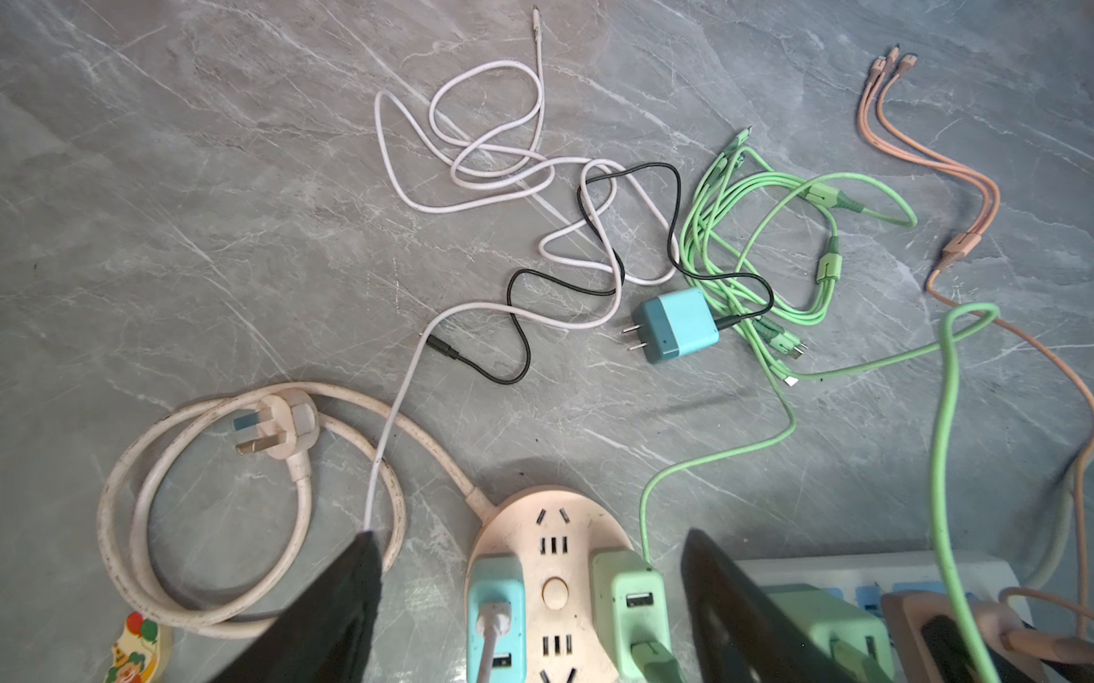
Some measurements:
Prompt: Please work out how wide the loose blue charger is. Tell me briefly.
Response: Approximately 5.1 centimetres.

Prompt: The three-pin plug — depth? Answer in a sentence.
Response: The three-pin plug sits about 22.0 centimetres away.

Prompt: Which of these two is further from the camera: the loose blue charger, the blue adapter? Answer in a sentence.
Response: My answer is the loose blue charger.

